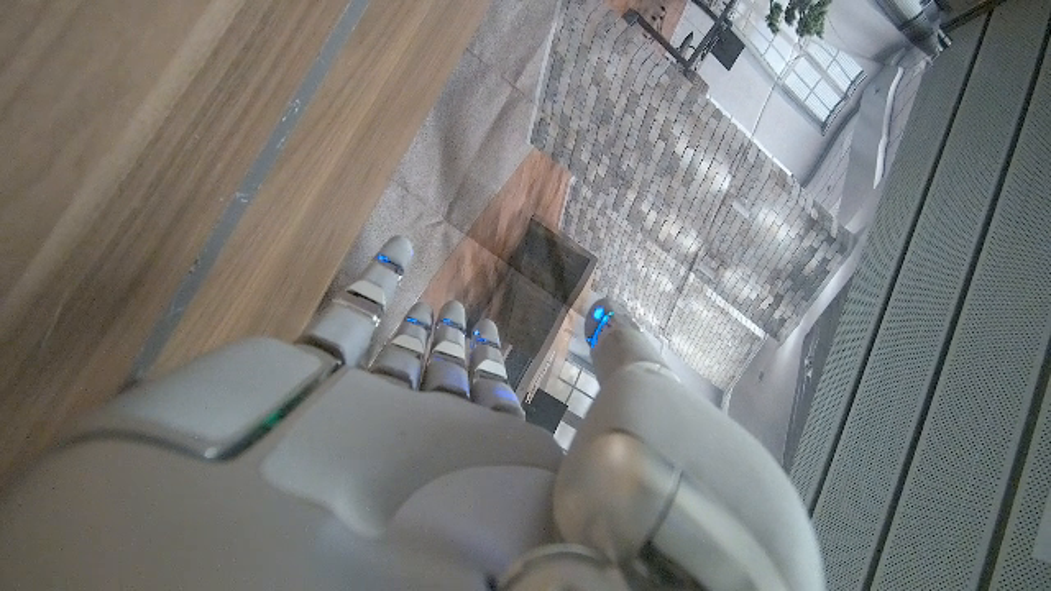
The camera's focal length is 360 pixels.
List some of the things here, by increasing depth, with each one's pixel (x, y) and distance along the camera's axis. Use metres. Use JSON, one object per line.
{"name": "window", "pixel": [575, 386], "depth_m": 0.573}
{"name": "window", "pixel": [818, 76], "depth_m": 0.739}
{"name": "gray perforated metal panel", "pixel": [930, 119], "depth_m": 1.272}

